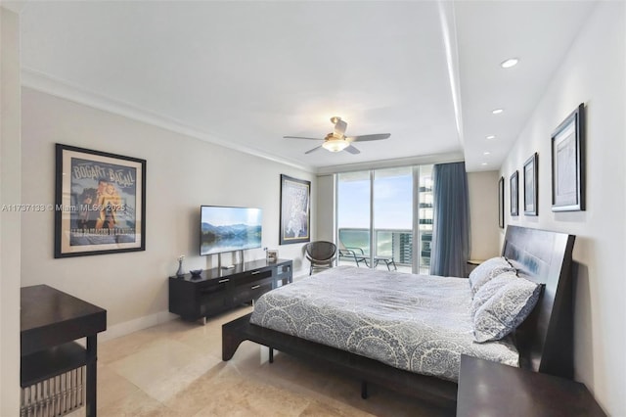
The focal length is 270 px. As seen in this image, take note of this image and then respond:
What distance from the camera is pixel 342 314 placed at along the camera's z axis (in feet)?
7.13

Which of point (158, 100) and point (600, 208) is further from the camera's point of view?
point (158, 100)

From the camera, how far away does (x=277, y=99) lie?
2889mm

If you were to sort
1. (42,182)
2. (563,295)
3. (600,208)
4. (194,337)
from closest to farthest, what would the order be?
(600,208), (563,295), (42,182), (194,337)

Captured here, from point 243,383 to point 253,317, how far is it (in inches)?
20.8

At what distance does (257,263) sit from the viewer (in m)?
4.67

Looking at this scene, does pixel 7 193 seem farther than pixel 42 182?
No

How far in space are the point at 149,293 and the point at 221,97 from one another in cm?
249

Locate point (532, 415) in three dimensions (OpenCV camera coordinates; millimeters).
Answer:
(866, 816, 1085)

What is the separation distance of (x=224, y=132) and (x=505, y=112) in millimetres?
3427

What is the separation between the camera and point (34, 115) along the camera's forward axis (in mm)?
2498

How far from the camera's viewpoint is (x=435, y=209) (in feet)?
17.4

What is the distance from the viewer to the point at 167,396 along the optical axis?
81.8 inches

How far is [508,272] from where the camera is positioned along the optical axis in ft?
7.36

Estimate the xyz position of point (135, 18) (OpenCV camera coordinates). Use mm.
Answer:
(-1132, -1214, 1754)

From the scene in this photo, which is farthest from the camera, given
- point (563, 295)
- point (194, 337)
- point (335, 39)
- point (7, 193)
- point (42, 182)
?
point (194, 337)

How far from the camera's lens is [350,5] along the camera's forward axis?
164 cm

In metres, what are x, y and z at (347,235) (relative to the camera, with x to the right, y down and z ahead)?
(0.83, 0.64, 6.59)

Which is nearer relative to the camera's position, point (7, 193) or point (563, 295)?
point (7, 193)

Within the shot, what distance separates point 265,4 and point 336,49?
0.62 metres

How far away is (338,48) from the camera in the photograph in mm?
2039

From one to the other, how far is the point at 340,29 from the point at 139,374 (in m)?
3.17

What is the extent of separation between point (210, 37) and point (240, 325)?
7.96 feet
